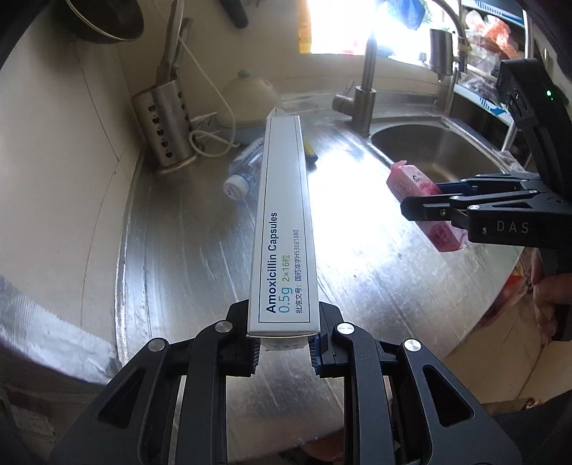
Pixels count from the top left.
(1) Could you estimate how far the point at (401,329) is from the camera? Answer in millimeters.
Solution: The point at (401,329) sits about 184 millimeters away.
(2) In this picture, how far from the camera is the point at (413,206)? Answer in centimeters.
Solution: Looks like 14.3 centimeters.
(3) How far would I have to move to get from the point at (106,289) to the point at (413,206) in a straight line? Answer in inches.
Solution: I get 10.9 inches.
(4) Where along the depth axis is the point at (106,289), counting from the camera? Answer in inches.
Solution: It's about 6.1 inches away.
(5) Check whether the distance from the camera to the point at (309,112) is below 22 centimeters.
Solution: No.
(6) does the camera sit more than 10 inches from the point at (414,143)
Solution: Yes.
